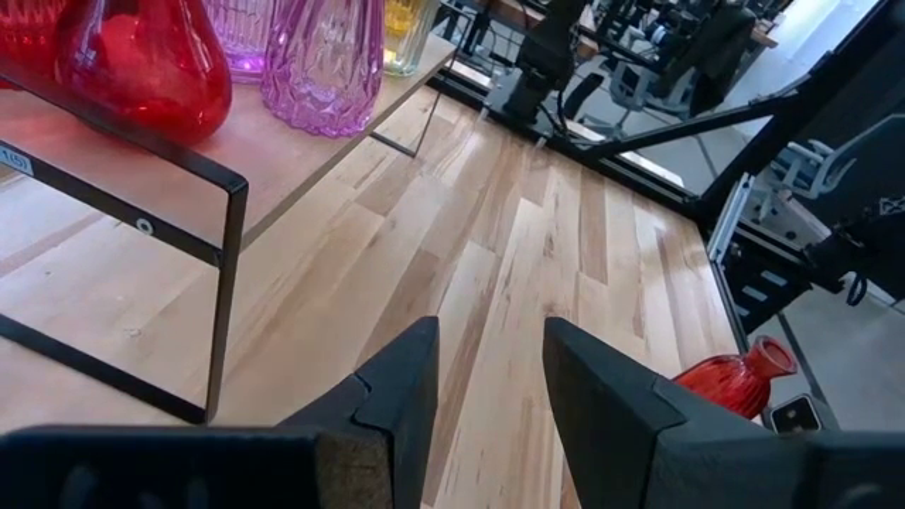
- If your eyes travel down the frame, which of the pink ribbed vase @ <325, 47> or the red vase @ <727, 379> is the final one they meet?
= the red vase
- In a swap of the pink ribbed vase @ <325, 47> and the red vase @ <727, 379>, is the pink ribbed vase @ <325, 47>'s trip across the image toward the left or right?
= right
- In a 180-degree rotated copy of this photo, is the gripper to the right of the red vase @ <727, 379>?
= yes
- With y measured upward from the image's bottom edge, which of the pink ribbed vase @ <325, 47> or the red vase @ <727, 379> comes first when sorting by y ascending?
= the red vase
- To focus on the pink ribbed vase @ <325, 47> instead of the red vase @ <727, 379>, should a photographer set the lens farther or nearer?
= nearer
